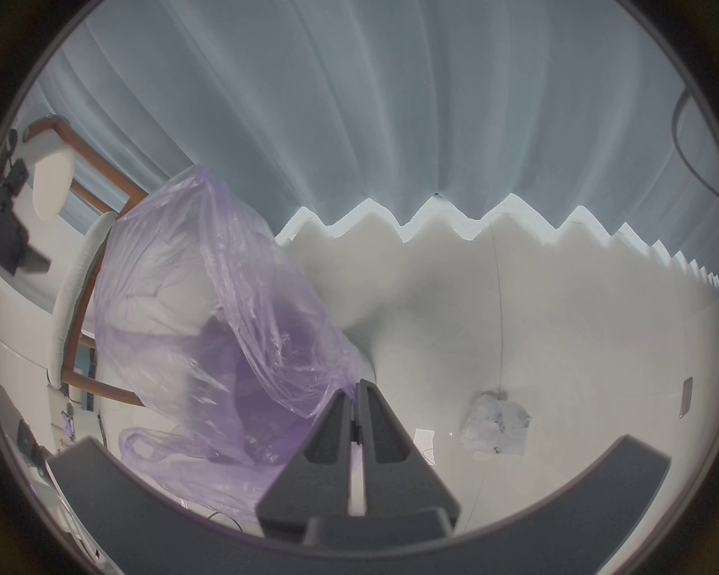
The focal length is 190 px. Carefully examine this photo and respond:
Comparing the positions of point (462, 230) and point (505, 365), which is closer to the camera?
point (505, 365)

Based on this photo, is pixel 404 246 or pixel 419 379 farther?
pixel 404 246

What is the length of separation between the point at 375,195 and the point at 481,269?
0.313 meters

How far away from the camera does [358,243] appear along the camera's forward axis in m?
0.489

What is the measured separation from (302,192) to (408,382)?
1.537 ft

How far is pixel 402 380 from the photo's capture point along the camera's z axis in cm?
33.8

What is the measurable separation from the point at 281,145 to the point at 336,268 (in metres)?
0.299

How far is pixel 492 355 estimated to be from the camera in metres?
0.303

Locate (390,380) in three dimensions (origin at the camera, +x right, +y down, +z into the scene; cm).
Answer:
(6.0, 17.0, 34.4)

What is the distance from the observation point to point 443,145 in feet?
1.026

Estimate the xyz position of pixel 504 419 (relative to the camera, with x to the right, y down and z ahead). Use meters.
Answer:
(0.220, 0.194, 0.215)

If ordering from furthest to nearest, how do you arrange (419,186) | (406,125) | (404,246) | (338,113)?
(404,246) > (419,186) > (338,113) > (406,125)

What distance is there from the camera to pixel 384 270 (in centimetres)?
43.7

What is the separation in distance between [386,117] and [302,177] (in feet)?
0.733

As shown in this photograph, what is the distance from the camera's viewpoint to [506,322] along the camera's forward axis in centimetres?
31.4

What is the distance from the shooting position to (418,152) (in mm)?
306

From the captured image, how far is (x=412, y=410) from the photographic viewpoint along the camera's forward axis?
1.017 feet

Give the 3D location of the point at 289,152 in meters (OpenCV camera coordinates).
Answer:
(-0.136, -0.269, 0.320)

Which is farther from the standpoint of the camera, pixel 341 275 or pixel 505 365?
pixel 341 275

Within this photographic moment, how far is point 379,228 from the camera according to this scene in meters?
0.490

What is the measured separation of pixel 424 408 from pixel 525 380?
0.193m

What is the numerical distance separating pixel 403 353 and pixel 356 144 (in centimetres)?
43.7

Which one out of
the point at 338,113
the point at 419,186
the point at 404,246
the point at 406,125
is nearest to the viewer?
the point at 406,125
